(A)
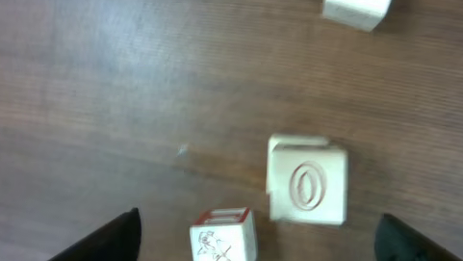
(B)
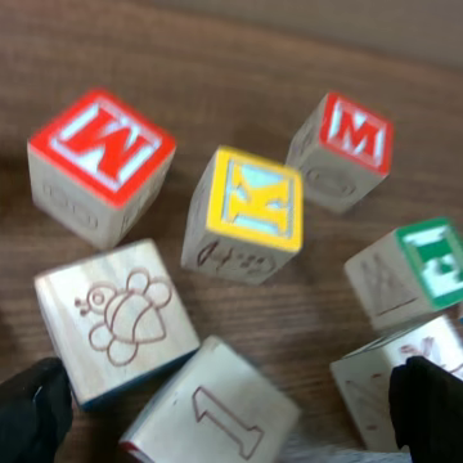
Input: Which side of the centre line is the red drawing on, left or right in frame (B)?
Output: left
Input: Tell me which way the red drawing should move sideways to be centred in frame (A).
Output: left
